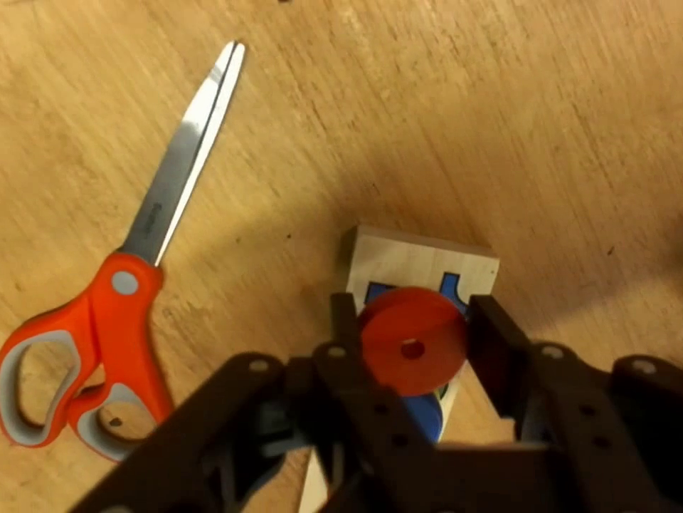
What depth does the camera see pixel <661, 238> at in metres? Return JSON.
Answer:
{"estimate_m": 0.20}
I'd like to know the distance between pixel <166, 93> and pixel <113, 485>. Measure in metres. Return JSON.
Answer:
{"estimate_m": 0.14}
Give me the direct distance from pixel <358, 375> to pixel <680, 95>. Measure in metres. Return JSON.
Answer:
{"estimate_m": 0.15}
